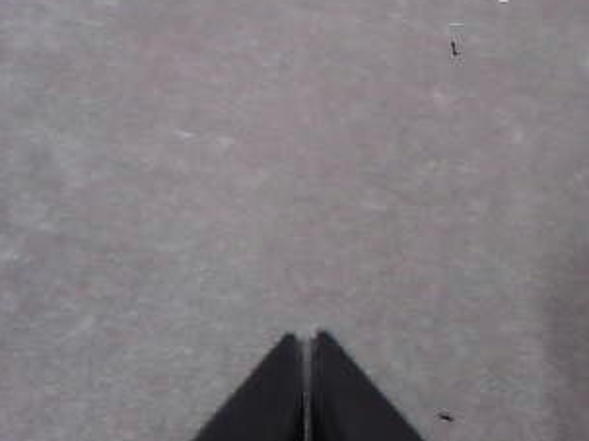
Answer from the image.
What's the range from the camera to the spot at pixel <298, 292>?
312 mm

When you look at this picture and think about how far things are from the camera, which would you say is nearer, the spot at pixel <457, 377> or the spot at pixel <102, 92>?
the spot at pixel <457, 377>

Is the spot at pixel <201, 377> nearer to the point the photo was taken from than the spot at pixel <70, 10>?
yes

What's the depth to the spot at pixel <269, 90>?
417 mm

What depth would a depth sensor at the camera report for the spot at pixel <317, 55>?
450 mm

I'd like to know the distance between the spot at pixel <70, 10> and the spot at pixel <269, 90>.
123 mm

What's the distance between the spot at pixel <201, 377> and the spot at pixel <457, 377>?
82 mm

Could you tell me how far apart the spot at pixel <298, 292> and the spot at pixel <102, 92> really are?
150 mm

